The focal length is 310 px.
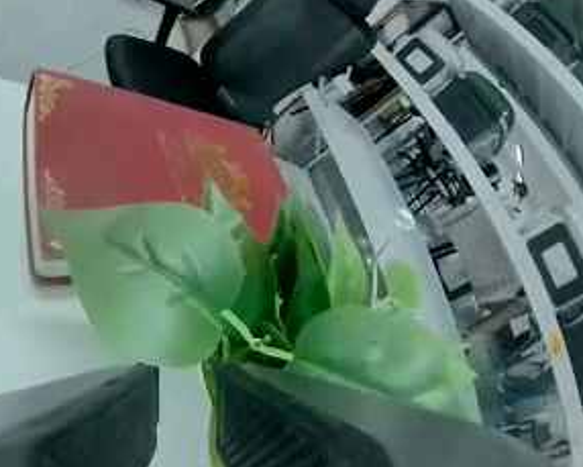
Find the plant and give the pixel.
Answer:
[284,300]

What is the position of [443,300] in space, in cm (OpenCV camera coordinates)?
(71.4, 31.0, 146.3)

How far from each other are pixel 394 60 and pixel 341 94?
0.29 metres

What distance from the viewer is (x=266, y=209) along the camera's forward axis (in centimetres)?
31.9

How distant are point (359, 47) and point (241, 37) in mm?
452

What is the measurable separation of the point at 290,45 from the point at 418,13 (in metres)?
5.75

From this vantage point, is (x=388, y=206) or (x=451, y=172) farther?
(x=451, y=172)

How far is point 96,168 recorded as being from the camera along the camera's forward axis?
179 mm

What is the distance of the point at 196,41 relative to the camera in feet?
7.49

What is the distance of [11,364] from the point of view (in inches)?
4.86

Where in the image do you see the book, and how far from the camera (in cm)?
(143, 158), 22.2 cm

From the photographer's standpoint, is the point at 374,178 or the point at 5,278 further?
the point at 374,178

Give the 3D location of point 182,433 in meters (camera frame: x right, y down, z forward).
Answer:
(-0.069, 0.147, 0.193)

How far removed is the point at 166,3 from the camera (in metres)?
0.84

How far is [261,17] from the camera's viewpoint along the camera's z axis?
40.64 inches

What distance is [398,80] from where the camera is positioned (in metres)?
1.18

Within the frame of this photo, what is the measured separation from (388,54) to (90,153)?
138.0cm

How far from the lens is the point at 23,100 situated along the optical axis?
0.635 ft

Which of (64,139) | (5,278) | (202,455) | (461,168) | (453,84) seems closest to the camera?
(5,278)
